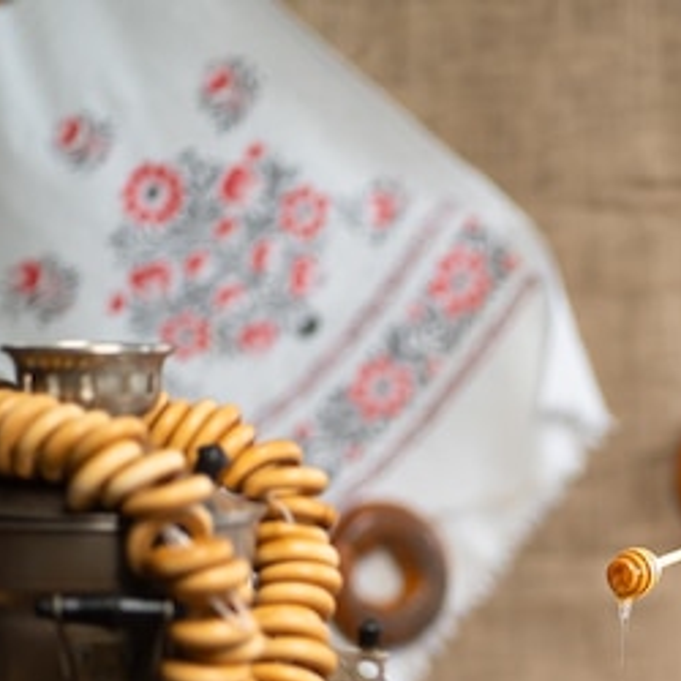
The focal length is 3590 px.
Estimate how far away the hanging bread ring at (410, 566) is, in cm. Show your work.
Opposite edges: (388, 502), (388, 650)
Actual span ≈ 13.3 cm
Span in pixels = 650 − 502 = 148 px
Distance = focal length × actual span / span in pixels = 3590 × 13.3 / 148 = 322.6 cm
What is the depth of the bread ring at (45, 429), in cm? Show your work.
Opposite edges: (53, 397), (22, 479)
Actual span ≈ 3.7 cm
Span in pixels = √((53 − 22)² + (479 − 397)²) = 88 px
Distance = focal length × actual span / span in pixels = 3590 × 3.7 / 88 = 150.9 cm
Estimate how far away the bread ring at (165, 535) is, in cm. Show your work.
Opposite edges: (125, 540), (220, 540)
Actual span ≈ 4.0 cm
Span in pixels = 220 − 125 = 95 px
Distance = focal length × actual span / span in pixels = 3590 × 4.0 / 95 = 151.2 cm
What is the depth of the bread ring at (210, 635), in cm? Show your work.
Opposite edges: (169, 639), (263, 638)
Actual span ≈ 3.9 cm
Span in pixels = √((263 − 169)² + (639 − 638)²) = 94 px
Distance = focal length × actual span / span in pixels = 3590 × 3.9 / 94 = 148.9 cm
